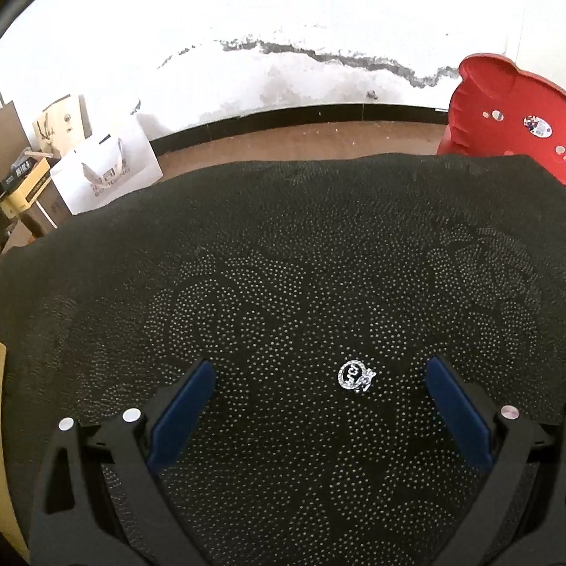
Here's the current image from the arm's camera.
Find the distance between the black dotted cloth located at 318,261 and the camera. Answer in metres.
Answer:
0.148m or so.
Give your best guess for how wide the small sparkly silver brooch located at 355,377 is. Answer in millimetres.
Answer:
About 16mm.
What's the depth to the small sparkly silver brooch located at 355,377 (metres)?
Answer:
The camera is 0.113m from the small sparkly silver brooch located at 355,377.
